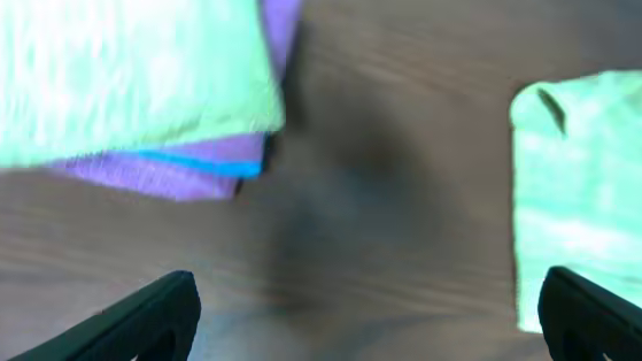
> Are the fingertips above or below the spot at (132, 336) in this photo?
Above.
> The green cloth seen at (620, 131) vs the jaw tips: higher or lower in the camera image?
Higher.
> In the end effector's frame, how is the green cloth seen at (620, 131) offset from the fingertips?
Right by 260 mm; down by 71 mm; forward by 275 mm.
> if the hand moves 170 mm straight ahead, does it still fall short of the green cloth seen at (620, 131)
Yes.
